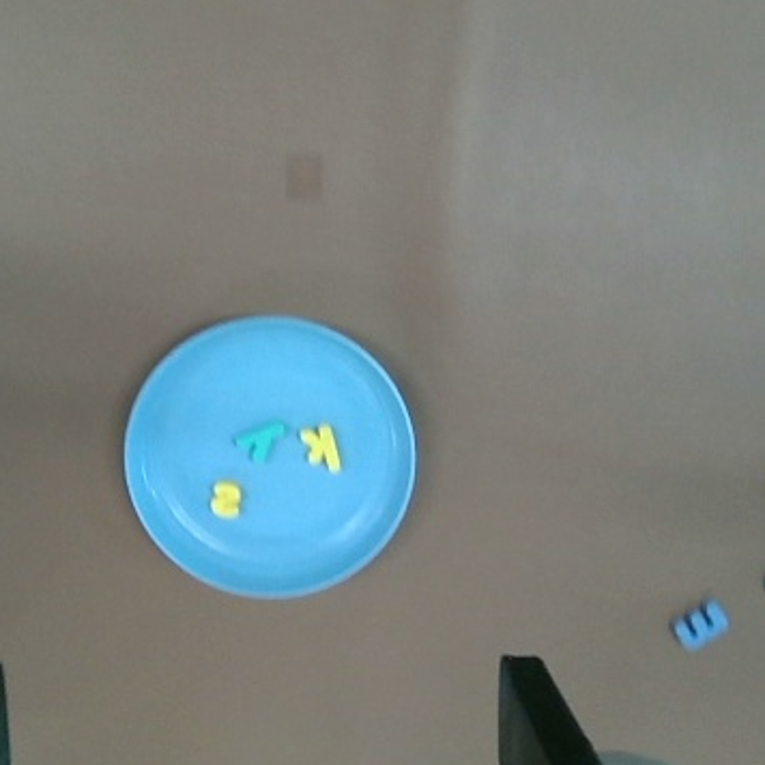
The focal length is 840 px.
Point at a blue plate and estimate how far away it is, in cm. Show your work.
Pixel: (325, 372)
Edge pixels: (123, 457), (415, 457)
Size in pixels = 415 − 123 = 292 px
Actual size ≈ 20.0 cm
Depth = focal length × actual size / size in pixels = 840 × 20.0 / 292 = 57.5 cm
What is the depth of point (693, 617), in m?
0.620
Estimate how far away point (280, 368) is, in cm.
57.2
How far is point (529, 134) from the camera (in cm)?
55.2
